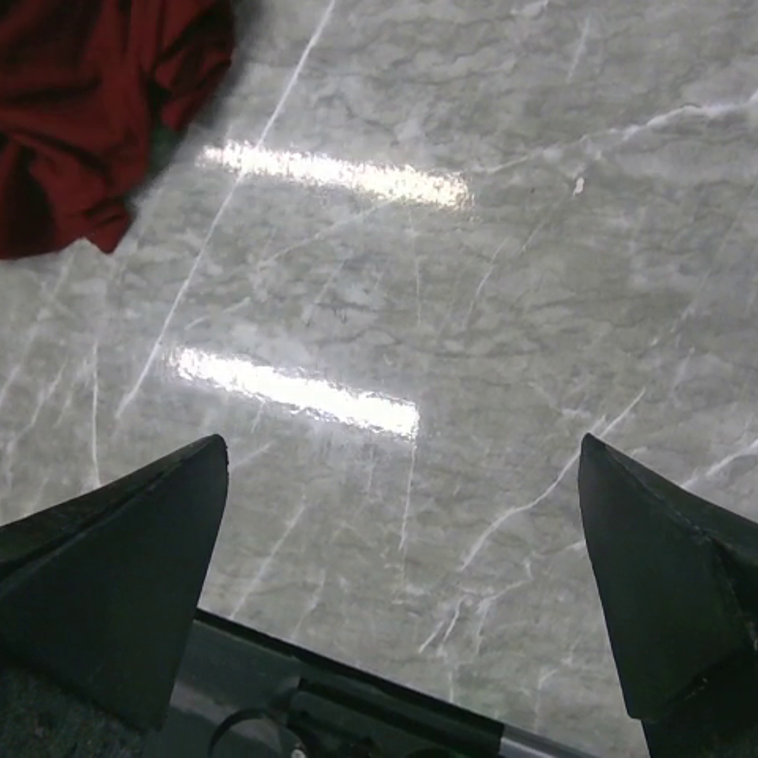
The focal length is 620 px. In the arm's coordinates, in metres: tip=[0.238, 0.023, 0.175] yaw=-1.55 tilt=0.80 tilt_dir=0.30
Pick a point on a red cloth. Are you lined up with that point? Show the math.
Red cloth: at (35, 98)
Spot straight below the gripper: (510, 376)
Gap right in the image ≈ -0.236 m
Gap up in the image ≈ 0.142 m
Image right, in the arm's axes = (cos(yaw), sin(yaw)) = (cos(-1.55), sin(-1.55)) = (0.021, -1.000)
Image up, in the arm's axes = (-sin(yaw), cos(yaw)) = (1.000, 0.021)
Move = gap right · image right + gap up · image up = -0.236 · (0.021, -1.000) + 0.142 · (1.000, 0.021) = (0.137, 0.239) m
New position = tip + move = (0.238, 0.023) + (0.137, 0.239) = (0.375, 0.262) m
Length of the move = √(0.137² + 0.239²) = 0.275 m
Lined up (within 0.02 m)? 0.275 ≥ 0.02, so no
